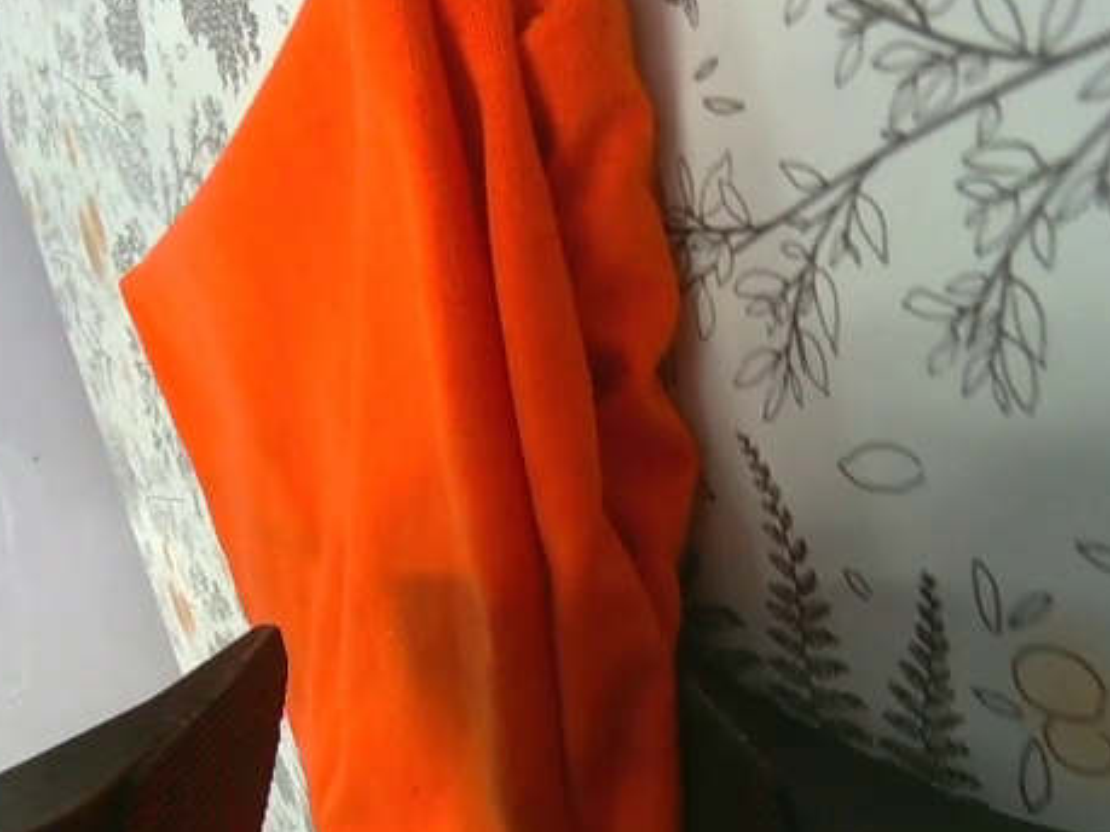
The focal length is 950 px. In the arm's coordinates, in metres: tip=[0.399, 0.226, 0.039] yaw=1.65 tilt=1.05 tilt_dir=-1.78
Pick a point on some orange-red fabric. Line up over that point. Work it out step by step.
Orange-red fabric: pixel (405, 315)
Spot straight below the gripper: (458, 647)
Gap right in the image ≈ -0.011 m
Gap up in the image ≈ 0.052 m
Image right, in the arm's axes = (cos(yaw), sin(yaw)) = (cos(1.65), sin(1.65)) = (-0.079, 0.997)
Image up, in the arm's axes = (-sin(yaw), cos(yaw)) = (-0.997, -0.079)
Move = gap right * image right + gap up * image up = -0.011 * (-0.079, 0.997) + 0.052 * (-0.997, -0.079) = (-0.051, -0.015) m
Goal = tip + move = (0.399, 0.226) + (-0.051, -0.015) = (0.348, 0.211) m
Length of the move = sqrt((-0.051)^2 + (-0.015)^2) = 0.053 m
Already lined up (within 0.02 m)? 0.053 >= 0.02, so no
